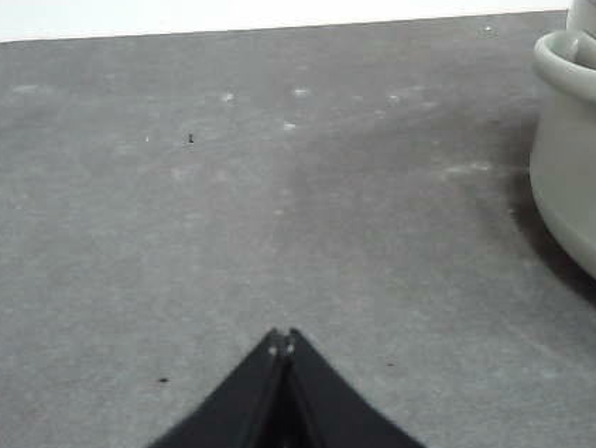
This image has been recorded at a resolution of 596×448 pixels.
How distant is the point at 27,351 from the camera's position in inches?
11.63

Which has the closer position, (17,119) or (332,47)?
(17,119)

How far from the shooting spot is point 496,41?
65.6 cm

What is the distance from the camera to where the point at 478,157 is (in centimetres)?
44.8

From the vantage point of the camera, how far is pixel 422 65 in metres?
0.606

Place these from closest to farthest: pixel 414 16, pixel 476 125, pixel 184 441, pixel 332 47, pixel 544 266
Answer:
pixel 184 441 → pixel 544 266 → pixel 476 125 → pixel 332 47 → pixel 414 16

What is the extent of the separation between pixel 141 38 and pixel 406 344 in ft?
1.733

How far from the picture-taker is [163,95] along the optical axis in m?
0.559

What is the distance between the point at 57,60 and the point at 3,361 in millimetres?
437

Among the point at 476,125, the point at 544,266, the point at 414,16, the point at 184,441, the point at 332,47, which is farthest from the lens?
the point at 414,16

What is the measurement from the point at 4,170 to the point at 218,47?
0.295 meters

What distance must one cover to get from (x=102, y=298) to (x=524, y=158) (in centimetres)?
29.3

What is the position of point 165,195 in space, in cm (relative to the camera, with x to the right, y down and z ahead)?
(-8.5, -1.8, 41.3)

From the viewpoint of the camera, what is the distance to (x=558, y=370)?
0.921ft

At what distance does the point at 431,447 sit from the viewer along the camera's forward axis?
249 mm

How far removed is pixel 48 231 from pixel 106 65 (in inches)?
11.79

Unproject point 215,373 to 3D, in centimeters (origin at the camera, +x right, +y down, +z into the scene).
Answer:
(-3.6, 6.6, 28.2)

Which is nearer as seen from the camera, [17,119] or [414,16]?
[17,119]

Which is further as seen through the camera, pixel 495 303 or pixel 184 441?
pixel 495 303

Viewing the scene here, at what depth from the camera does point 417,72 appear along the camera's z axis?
591 millimetres

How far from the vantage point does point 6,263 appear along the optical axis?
352 mm

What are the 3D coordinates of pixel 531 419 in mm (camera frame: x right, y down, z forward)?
(93, 78, 260)

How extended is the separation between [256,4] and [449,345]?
1.724 feet
